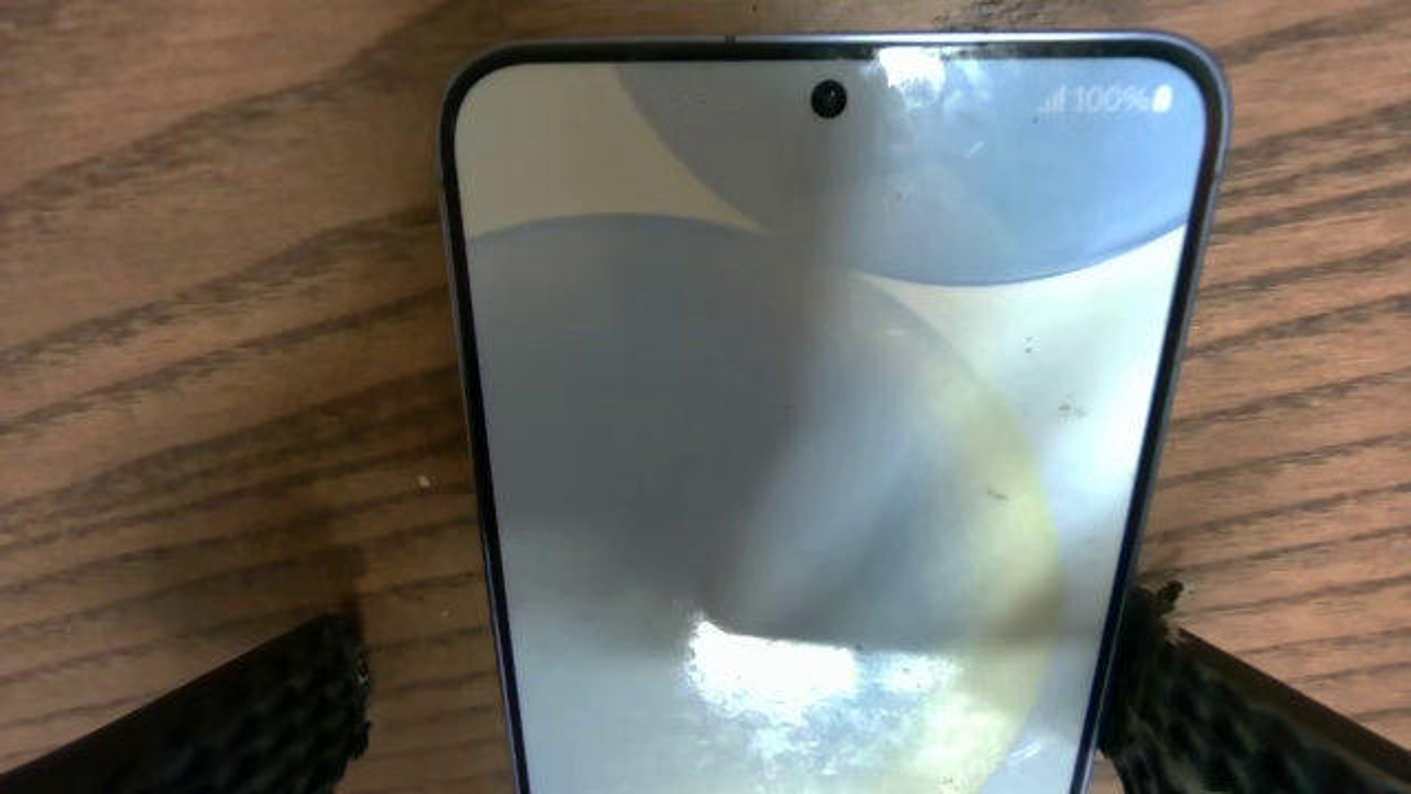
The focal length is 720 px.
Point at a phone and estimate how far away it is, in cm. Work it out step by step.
Pixel: (825, 245)
Endpoints: (468, 413), (1165, 413)
Span in pixels = 1165 − 468 = 697 px
Physical span ≈ 7.5 cm
Distance = focal length × physical span ÷ span in pixels = 720 × 7.5 ÷ 697 = 7.7 cm
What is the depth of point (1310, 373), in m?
0.08
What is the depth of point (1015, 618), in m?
0.09
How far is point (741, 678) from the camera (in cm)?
8.9
